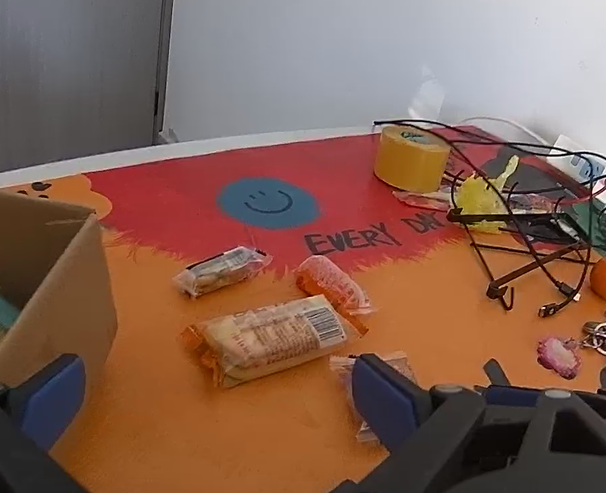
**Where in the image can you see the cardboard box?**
(65,264)

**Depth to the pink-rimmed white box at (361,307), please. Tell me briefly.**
I'd need a view that shows the pink-rimmed white box, and this one doesn't.

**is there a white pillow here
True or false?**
False

